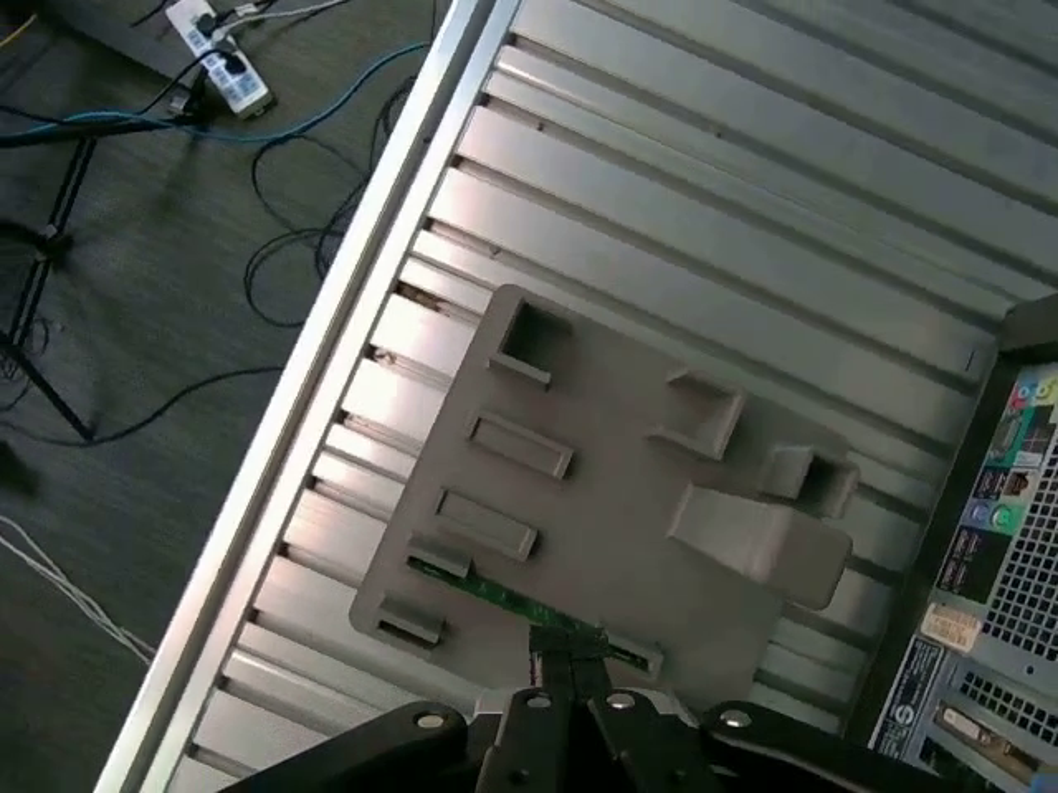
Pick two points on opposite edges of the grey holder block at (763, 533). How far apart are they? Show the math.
Physical size ≈ 2.8 cm
Edges: (743, 574), (778, 504)
Size in pixels = √((778 - 743)² + (574 - 504)²) = 78 px
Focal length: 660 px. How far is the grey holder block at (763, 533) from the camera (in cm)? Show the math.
Depth = focal length × physical size / size in pixels = 660 × 2.8 / 78 = 23.7 cm
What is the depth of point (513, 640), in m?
0.35
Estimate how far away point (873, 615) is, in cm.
36.8
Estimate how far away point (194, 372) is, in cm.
118.7
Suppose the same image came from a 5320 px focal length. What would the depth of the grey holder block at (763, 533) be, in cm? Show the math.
Depth = focal length × physical size / size in pixels = 5320 × 2.8 / 78 = 191.0 cm
